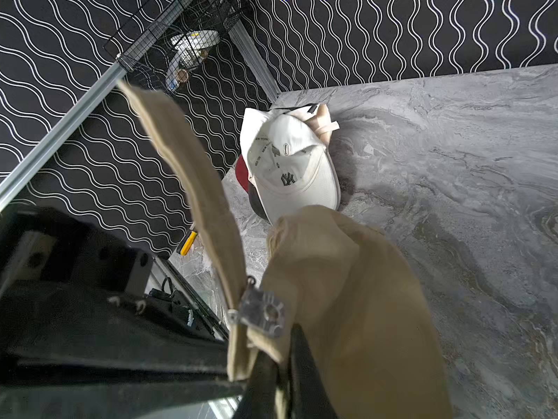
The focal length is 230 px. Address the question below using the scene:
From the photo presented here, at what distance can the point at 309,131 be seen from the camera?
508 millimetres

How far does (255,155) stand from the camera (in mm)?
492

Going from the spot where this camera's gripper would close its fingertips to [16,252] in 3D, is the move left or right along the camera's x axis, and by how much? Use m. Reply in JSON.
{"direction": "left", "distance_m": 0.100}

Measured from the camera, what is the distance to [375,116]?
1.915 ft

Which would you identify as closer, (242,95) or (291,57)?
(291,57)

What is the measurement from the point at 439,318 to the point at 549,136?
0.33 metres

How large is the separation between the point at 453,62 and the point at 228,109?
2.248 ft

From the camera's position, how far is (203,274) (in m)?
0.64

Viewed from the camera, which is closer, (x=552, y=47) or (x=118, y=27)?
(x=552, y=47)

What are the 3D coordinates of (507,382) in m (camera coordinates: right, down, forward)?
(0.268, 0.188, 0.268)

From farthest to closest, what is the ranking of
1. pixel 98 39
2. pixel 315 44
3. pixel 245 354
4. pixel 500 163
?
pixel 315 44 > pixel 98 39 > pixel 500 163 > pixel 245 354

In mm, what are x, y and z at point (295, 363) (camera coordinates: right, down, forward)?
(5, 45, 74)

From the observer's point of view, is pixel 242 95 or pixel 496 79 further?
pixel 242 95

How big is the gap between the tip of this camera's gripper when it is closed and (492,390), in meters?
0.34

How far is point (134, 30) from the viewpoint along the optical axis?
24.39 inches

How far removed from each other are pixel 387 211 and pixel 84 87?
753mm

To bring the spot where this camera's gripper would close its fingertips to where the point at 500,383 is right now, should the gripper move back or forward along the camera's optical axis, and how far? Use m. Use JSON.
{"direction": "forward", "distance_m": 0.175}

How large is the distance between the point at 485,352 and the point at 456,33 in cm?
56.6

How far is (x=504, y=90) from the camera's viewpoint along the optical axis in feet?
1.44

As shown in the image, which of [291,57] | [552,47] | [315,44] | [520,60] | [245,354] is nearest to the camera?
[245,354]

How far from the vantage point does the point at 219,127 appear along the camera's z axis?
0.86 metres

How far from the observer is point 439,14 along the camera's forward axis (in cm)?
47.6

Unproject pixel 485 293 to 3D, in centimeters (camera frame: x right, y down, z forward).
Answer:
(28.5, 10.8, 31.4)

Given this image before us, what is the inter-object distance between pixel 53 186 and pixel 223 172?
47.2 centimetres

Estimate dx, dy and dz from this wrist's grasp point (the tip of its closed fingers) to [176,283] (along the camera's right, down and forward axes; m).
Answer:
(-0.292, 0.144, 0.576)

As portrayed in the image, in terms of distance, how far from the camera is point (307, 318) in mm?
110

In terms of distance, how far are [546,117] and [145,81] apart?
0.89m
